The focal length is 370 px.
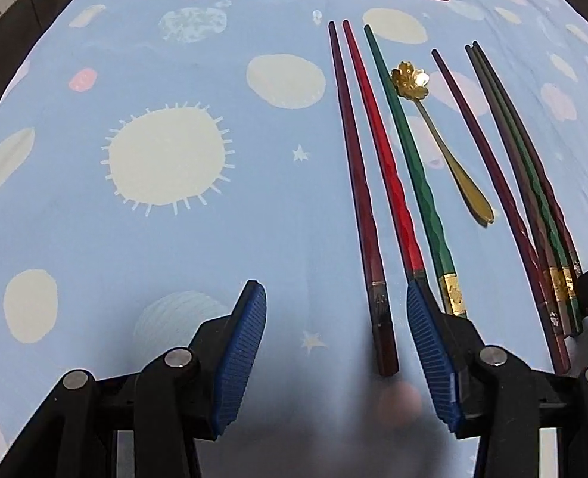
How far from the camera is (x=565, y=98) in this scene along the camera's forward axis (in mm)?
240

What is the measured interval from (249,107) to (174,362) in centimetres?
15.2

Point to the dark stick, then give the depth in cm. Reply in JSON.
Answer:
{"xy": [364, 185], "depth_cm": 17.8}

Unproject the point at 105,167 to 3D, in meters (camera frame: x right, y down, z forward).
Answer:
(-0.097, -0.033, 0.168)

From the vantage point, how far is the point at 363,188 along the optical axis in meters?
0.18

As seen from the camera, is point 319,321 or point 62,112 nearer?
point 319,321

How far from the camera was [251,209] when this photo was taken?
0.17 m

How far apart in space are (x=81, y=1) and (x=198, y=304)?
290 millimetres

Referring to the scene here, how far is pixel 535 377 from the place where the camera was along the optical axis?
71 millimetres

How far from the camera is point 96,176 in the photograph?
0.17 metres

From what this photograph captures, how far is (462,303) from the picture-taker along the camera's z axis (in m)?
0.15

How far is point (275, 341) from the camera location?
5.63 inches

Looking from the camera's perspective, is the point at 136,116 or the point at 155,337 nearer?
the point at 155,337

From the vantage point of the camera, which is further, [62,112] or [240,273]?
[62,112]

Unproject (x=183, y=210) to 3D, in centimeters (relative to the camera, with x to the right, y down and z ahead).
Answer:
(-5.1, -1.2, 16.4)

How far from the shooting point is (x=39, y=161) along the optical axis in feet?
0.54

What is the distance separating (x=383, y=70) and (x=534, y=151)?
11.9cm

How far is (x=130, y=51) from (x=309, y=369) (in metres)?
0.22
